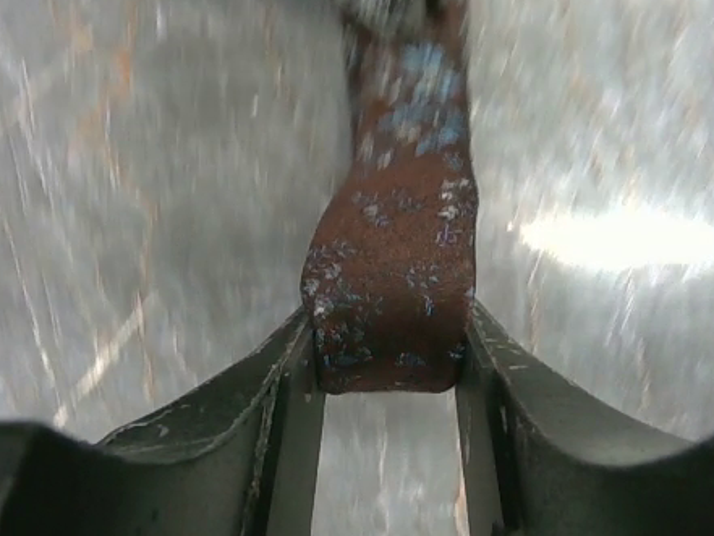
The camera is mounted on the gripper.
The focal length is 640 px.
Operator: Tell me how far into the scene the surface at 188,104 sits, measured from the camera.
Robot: 208 millimeters
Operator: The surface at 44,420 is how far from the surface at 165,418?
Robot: 190 millimeters
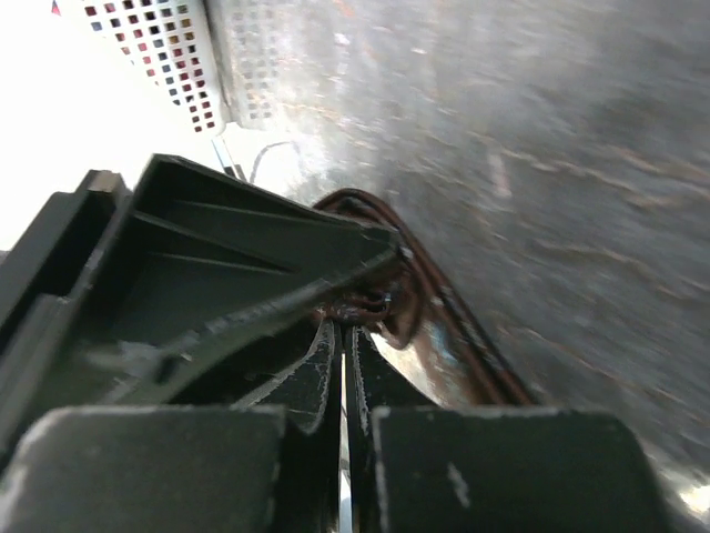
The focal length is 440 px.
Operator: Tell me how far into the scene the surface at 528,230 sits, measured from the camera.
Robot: 95 millimeters
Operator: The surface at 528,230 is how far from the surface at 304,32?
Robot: 138 millimeters
